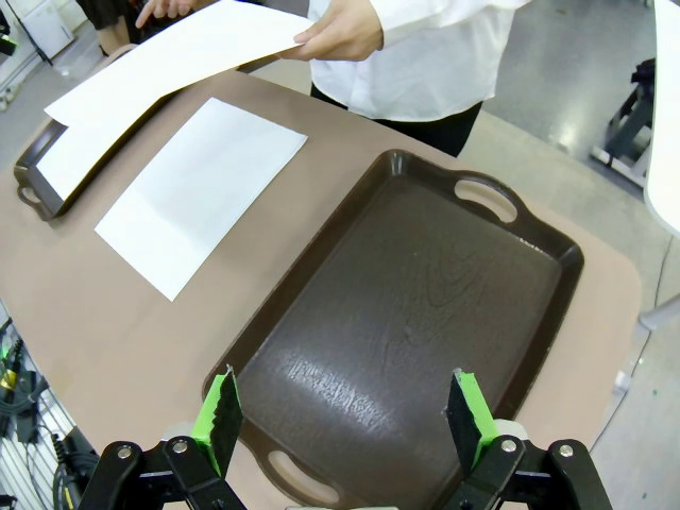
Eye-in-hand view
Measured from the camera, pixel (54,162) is 23.6 inches away.
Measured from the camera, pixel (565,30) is 78.1 inches away.
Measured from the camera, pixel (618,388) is 44.5 inches away.
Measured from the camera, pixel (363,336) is 16.1 inches away.
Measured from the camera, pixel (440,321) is 16.0 inches away.
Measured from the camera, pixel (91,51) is 94.6 inches away.
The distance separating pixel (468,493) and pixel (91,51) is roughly 145.1 inches.
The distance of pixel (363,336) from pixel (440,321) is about 3.3 inches.
